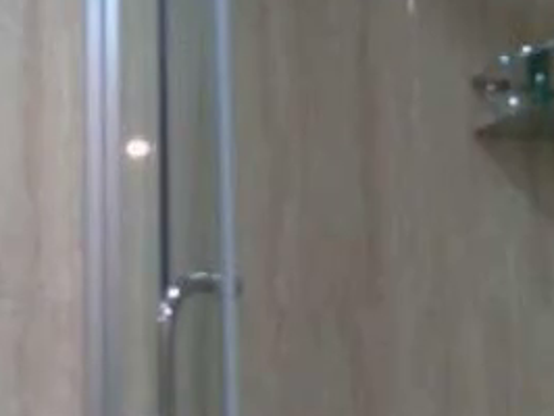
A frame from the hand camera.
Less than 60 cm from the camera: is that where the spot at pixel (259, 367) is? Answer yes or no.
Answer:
no
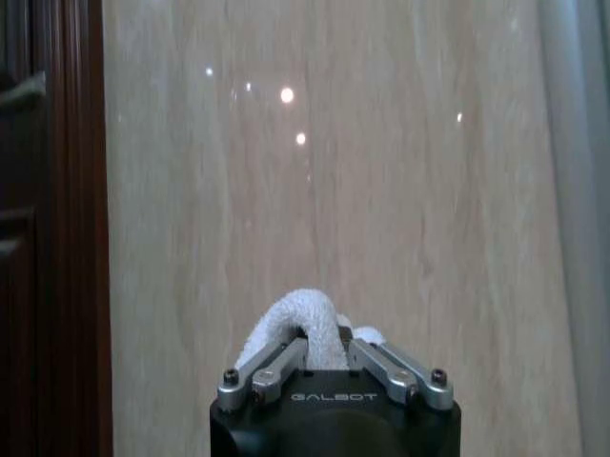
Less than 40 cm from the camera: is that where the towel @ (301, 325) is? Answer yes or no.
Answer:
yes
